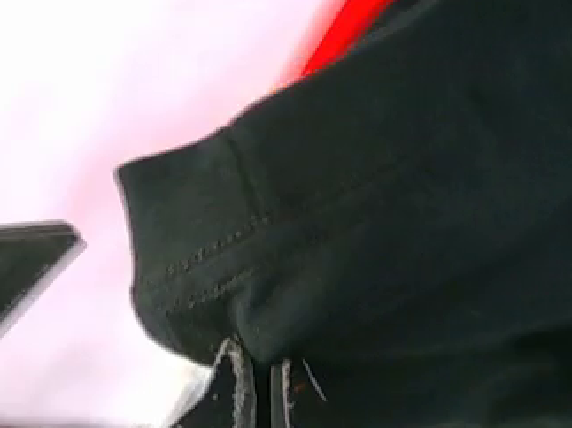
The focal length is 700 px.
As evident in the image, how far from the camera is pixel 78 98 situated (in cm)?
77.0

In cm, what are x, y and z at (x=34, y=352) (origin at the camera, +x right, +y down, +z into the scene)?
(-32.8, 18.1, 88.5)

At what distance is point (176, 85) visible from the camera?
81.7 cm

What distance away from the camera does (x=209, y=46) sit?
816mm

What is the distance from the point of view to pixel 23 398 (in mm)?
911

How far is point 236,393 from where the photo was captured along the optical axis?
113 millimetres

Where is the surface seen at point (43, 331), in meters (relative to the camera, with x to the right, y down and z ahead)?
(-0.313, 0.152, 0.879)

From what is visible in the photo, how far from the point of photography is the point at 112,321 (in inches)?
36.29

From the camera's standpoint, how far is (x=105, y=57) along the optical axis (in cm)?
76.3

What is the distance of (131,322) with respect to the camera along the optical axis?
939mm

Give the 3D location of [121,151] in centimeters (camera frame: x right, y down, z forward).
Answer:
(-19.4, -7.3, 82.0)

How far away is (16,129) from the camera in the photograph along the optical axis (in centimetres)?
75.1
